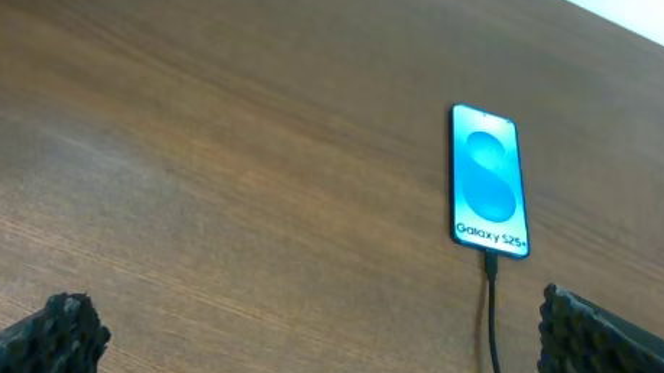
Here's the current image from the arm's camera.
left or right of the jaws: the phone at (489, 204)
right
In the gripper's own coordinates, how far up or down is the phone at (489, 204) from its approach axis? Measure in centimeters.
down by 16.2
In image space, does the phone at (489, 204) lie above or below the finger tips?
above
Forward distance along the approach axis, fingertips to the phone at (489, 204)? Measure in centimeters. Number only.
29.9
